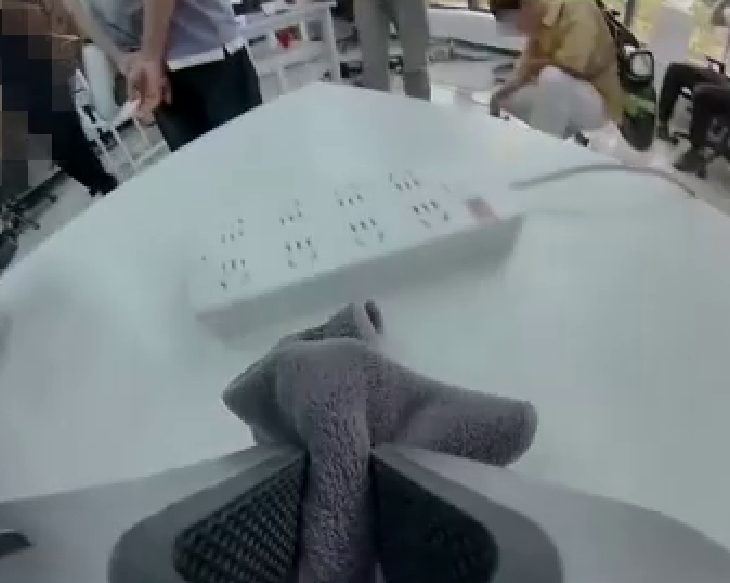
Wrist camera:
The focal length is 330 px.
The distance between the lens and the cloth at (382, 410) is 4 inches.
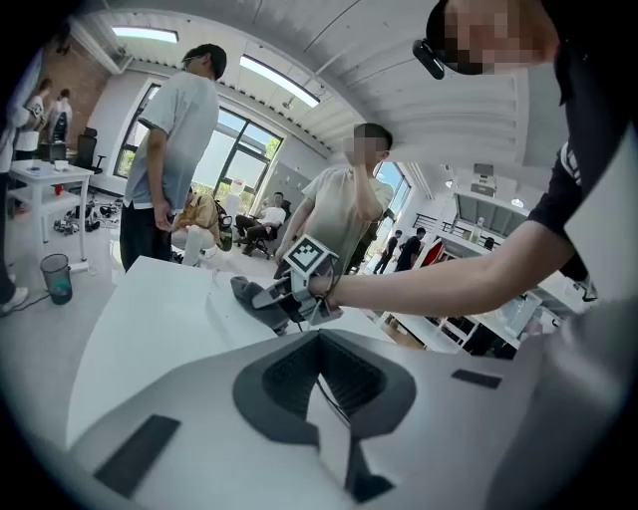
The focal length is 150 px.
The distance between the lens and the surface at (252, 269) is 85 inches.
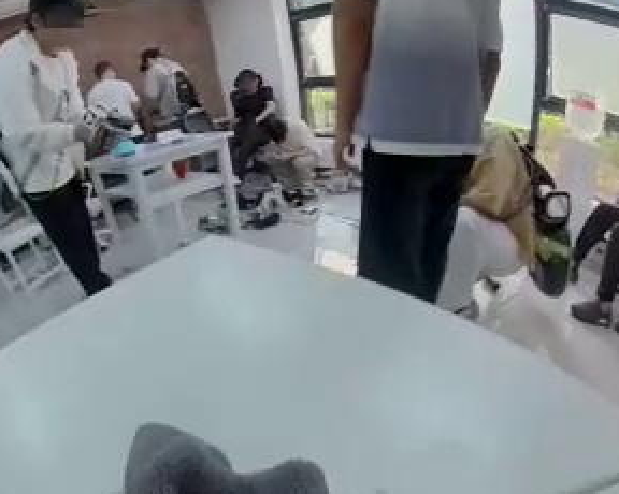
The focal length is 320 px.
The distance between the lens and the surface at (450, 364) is 10 inches.
